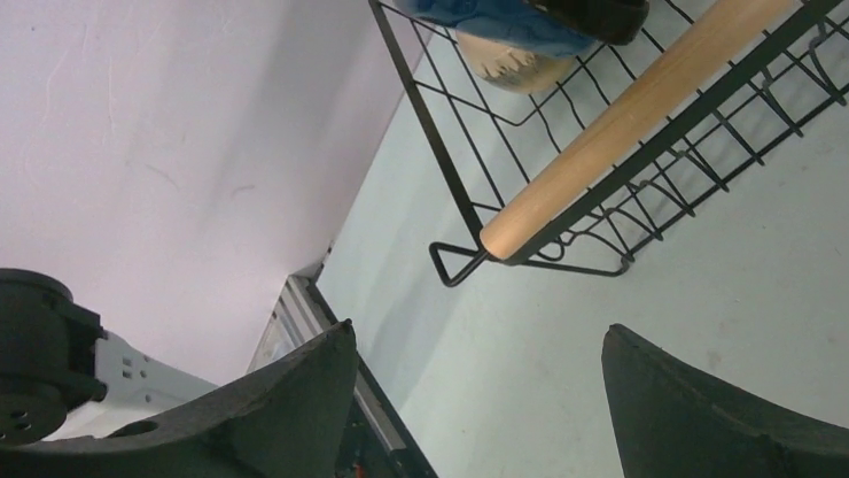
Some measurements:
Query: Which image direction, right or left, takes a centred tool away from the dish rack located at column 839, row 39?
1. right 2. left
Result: 2. left
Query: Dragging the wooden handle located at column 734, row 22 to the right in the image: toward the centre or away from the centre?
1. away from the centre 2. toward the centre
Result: 1. away from the centre
